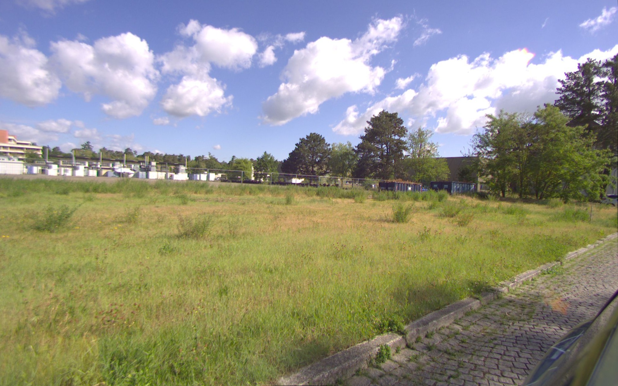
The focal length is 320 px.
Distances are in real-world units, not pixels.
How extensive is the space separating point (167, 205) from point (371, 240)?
980 cm

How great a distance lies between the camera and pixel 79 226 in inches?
326

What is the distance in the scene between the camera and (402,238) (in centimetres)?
815

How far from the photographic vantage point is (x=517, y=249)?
23.3 feet

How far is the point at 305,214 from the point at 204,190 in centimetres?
1331

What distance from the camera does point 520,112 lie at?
3668cm

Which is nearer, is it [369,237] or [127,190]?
[369,237]

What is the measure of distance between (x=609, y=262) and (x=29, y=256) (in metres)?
11.4

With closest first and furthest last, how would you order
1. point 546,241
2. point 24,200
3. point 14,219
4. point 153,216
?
point 546,241 < point 14,219 < point 153,216 < point 24,200

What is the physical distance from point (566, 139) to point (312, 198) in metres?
29.0

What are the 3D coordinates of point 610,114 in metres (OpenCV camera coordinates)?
(40.36, -9.52, 42.19)

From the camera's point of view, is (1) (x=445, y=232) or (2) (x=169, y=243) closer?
(2) (x=169, y=243)

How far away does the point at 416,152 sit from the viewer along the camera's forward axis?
72837 millimetres

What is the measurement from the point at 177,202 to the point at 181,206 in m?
1.03

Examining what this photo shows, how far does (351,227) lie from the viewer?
35.0 ft

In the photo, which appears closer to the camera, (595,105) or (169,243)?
(169,243)

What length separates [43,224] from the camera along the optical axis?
25.1 ft

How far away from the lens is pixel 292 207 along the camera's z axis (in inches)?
646

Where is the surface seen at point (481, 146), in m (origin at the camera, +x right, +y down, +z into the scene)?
(20.66, -4.84, 37.46)

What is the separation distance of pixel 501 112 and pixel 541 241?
34.6 meters

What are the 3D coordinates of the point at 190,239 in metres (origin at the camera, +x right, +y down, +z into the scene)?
(-2.58, 1.08, 7.21)

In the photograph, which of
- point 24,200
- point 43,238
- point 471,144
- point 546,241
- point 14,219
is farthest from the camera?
point 471,144

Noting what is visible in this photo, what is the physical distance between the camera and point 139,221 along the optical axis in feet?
30.9
